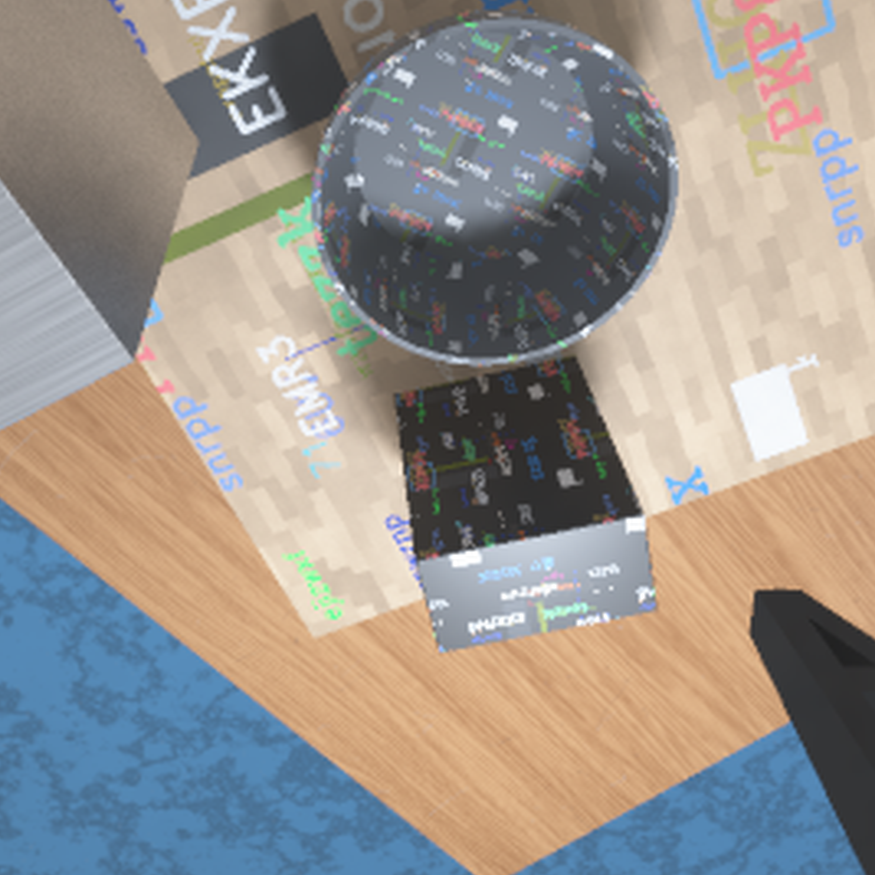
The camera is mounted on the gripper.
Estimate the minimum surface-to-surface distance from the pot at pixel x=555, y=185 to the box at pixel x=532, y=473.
4.7 centimeters
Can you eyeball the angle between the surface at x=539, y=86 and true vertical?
90°
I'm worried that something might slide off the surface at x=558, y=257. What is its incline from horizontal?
68°
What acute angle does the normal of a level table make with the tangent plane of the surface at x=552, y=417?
0°
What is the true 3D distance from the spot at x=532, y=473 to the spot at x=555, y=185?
14.4 centimeters
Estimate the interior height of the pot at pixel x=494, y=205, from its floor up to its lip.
7.1 centimeters
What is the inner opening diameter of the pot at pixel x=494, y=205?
15.1 centimeters
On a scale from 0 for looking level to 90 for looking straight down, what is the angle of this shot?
56°
